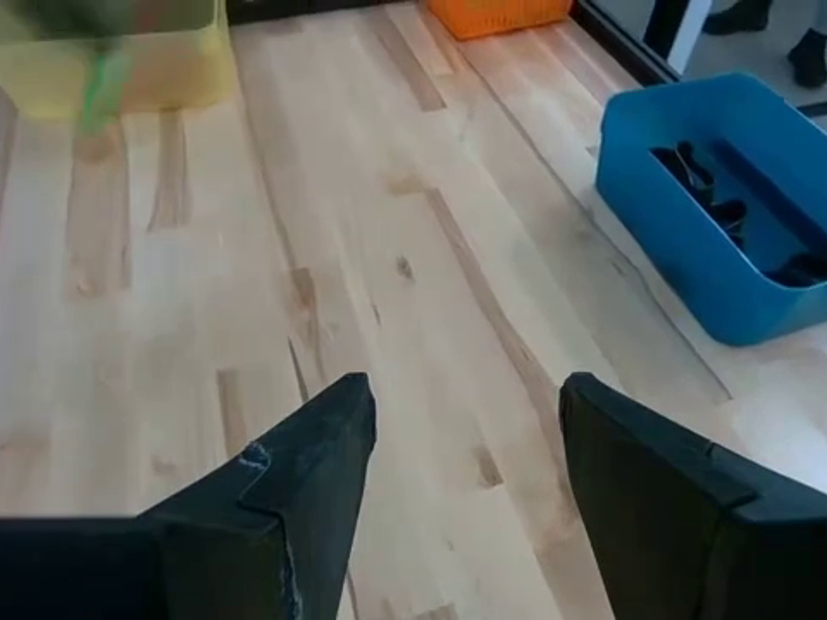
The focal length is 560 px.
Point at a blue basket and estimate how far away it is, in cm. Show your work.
Pixel: (822, 200)
Edges: (659, 267), (825, 136)
Size in pixels = √((825 − 659)² + (267 − 136)²) = 211 px
Real size ≈ 14.0 cm
Depth = focal length × real size ÷ size in pixels = 560 × 14.0 ÷ 211 = 37.2 cm
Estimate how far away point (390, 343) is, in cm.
33.5
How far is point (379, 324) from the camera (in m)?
0.344
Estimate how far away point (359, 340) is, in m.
0.337
